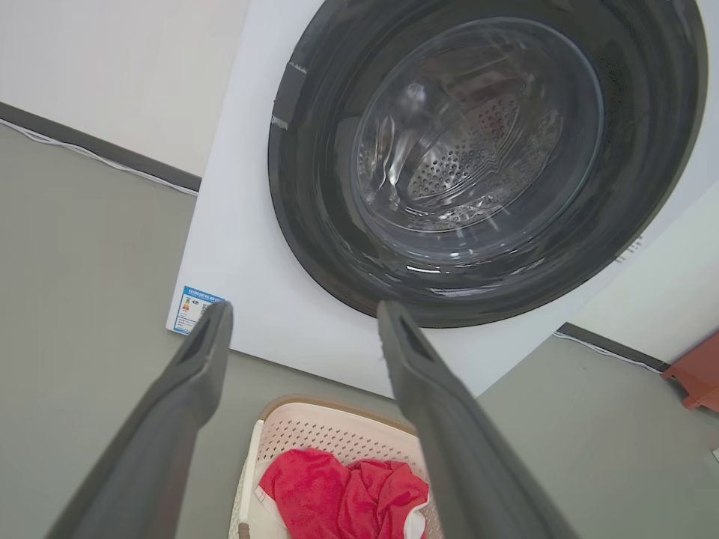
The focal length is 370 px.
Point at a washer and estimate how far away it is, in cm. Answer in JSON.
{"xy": [466, 147], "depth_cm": 48.1}
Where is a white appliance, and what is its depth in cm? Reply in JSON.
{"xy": [299, 328], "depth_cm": 65.0}
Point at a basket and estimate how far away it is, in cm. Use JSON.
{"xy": [302, 421], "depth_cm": 54.4}
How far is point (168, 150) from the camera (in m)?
1.147
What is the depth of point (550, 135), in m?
0.455
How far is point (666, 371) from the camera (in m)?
1.559
